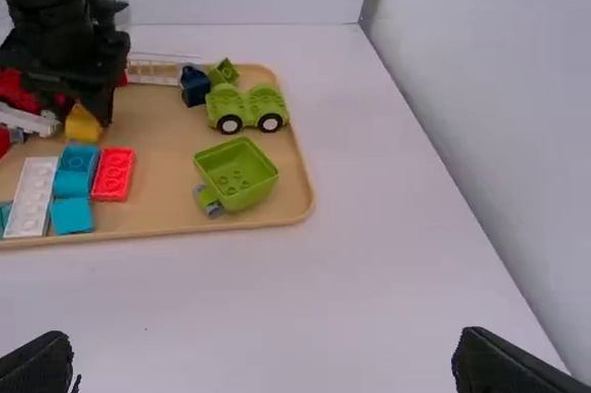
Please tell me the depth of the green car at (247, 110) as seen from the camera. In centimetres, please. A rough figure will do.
48 cm
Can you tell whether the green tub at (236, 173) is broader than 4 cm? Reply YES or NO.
YES
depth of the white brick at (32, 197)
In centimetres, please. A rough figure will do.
38 cm
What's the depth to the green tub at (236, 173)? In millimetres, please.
410 mm
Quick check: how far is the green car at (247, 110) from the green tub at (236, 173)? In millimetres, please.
105 mm
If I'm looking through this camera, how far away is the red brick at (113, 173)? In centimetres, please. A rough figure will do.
41 cm
